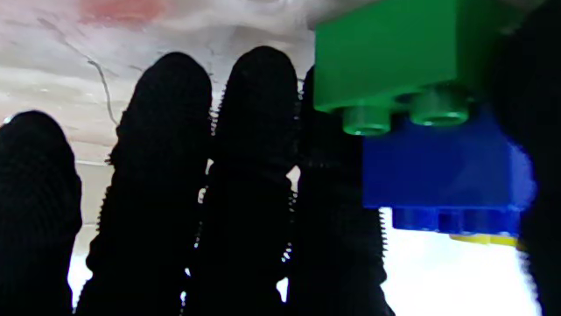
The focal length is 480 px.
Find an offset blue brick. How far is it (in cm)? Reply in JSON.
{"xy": [448, 174], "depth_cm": 8.9}
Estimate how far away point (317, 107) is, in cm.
9.9
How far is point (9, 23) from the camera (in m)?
0.12
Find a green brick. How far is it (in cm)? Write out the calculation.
Location: (401, 52)
Edges: (315, 66), (493, 44)
Size in pixels = √((493 - 315)² + (66 - 44)²) = 179 px
True size ≈ 3.2 cm
Distance from the camera = focal length × true size / size in pixels = 480 × 3.2 / 179 = 8.6 cm
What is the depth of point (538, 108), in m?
0.07
